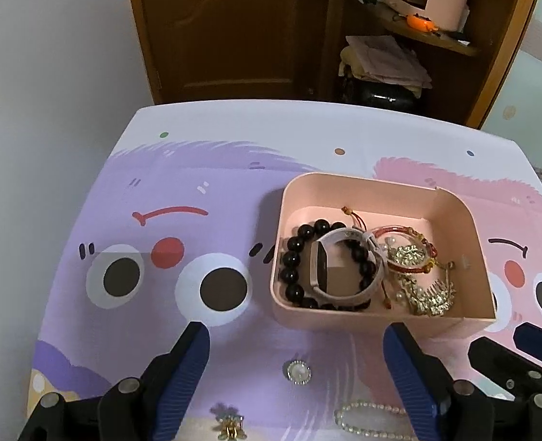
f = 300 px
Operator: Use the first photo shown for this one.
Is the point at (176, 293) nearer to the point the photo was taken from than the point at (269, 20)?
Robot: Yep.
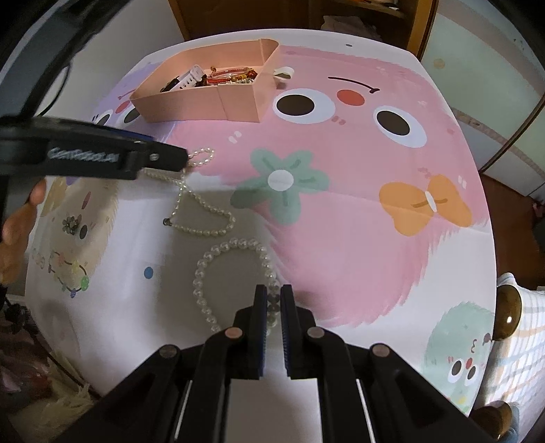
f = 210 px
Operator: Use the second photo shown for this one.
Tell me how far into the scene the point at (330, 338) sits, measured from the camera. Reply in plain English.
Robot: About 2.8 inches from the camera.
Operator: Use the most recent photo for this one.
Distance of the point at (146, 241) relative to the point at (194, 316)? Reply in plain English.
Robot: The distance is about 3.1 inches.
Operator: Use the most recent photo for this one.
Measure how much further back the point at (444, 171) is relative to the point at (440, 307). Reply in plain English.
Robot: 1.8 inches more distance.
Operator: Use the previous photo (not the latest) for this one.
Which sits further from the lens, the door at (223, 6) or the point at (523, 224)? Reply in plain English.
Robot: Farther: the door at (223, 6)
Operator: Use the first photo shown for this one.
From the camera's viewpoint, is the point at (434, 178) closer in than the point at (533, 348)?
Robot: Nope.
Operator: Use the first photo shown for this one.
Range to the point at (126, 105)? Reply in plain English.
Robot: The depth is 45.2 inches.
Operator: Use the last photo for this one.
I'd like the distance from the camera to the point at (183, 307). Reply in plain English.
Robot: 5.5 inches.
